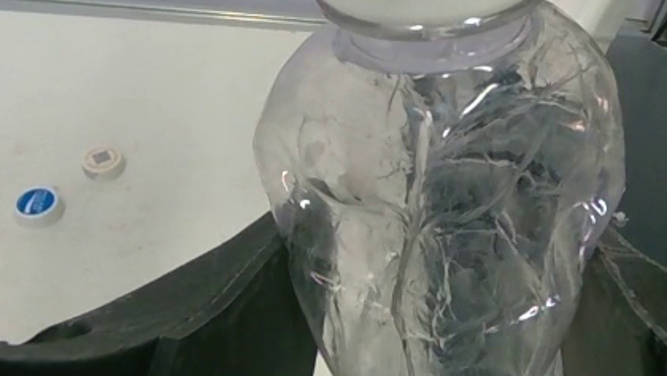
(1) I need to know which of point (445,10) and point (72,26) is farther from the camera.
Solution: point (72,26)
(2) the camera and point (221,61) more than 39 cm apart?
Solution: yep
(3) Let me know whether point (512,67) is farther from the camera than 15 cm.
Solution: nope
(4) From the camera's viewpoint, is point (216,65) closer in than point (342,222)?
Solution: nope
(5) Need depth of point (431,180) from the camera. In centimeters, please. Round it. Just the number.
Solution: 9
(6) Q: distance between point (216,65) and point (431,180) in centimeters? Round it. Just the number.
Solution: 62
